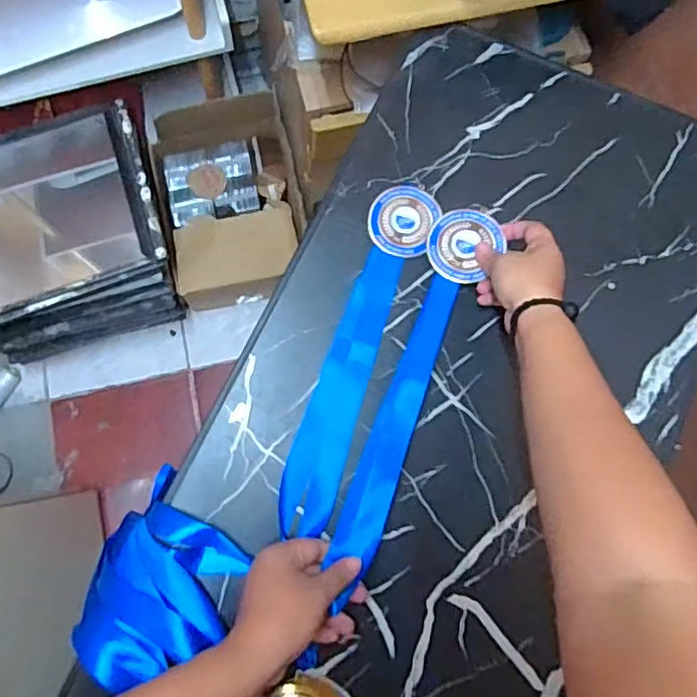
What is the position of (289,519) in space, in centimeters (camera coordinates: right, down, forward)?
(-5.6, 15.1, 58.9)

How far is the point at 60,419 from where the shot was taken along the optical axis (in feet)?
4.234

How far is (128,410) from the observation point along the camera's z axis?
1320 mm

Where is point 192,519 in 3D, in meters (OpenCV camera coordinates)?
(-0.145, 0.153, 0.585)

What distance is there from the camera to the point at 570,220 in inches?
25.52

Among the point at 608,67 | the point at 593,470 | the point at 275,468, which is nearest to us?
the point at 593,470

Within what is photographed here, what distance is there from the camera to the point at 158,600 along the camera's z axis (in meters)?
0.572

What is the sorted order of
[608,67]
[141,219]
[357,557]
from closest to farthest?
[357,557] → [608,67] → [141,219]

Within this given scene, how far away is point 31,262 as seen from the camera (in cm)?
147.9

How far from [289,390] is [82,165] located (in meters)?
0.886

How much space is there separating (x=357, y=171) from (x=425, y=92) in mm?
121

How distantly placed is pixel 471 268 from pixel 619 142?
0.731 feet

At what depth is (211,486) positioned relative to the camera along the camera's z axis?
23.27 inches

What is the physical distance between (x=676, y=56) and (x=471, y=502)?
0.570 meters

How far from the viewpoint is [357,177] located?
63.8 centimetres

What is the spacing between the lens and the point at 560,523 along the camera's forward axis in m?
0.423

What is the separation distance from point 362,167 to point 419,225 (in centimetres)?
8.6

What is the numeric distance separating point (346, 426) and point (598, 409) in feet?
0.777

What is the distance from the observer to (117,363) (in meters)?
1.316

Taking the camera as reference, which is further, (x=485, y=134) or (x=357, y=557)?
(x=485, y=134)

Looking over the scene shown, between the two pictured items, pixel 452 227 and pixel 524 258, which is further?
pixel 452 227

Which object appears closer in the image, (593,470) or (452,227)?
(593,470)

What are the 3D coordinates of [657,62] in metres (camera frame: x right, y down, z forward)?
(0.378, -0.354, 0.766)
